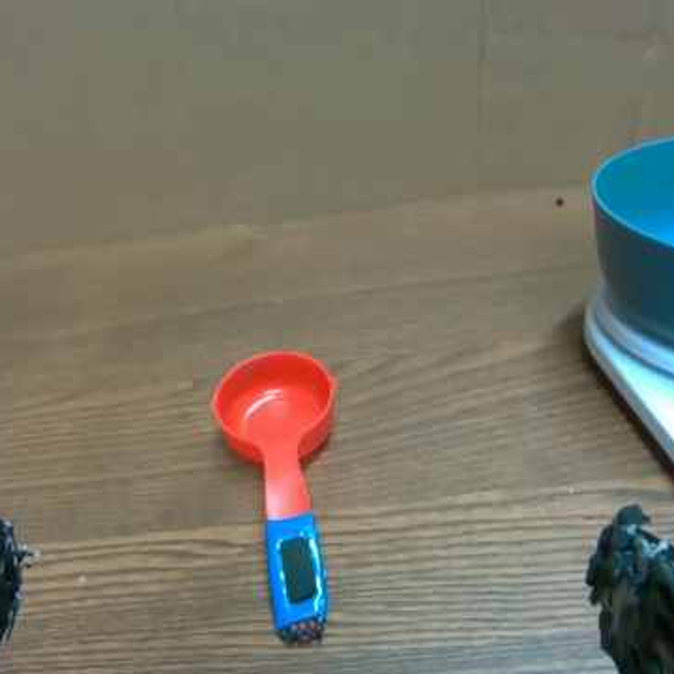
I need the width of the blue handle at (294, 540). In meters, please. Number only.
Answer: 0.023
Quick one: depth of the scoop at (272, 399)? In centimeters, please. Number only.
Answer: 34.1
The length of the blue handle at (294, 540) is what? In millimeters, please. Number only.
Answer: 47
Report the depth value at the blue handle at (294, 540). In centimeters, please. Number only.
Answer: 25.8
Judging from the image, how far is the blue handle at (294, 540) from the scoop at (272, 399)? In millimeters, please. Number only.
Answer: 99
